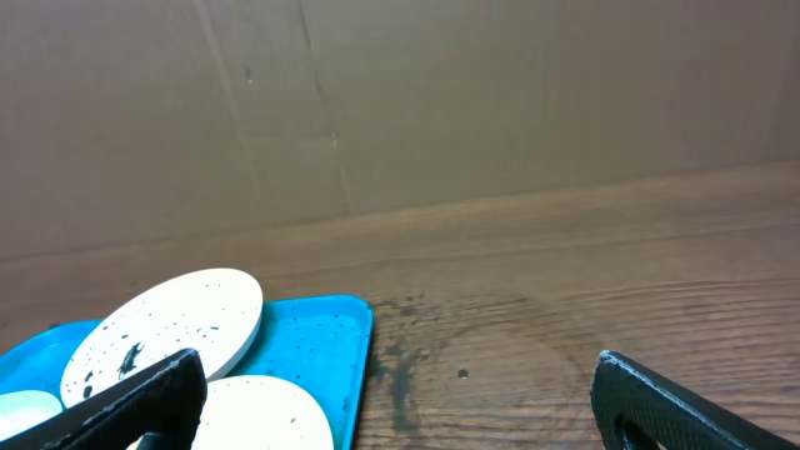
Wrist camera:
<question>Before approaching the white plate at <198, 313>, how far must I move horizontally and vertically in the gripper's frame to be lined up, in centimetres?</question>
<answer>left by 21.7 centimeters, down by 19.9 centimeters</answer>
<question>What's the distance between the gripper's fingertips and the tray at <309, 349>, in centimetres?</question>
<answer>30.3 centimeters</answer>
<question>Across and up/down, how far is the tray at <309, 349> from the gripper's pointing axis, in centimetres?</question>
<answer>left by 8.2 centimeters, down by 19.1 centimeters</answer>
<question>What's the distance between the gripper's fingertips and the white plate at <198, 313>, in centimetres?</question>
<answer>40.9 centimeters</answer>
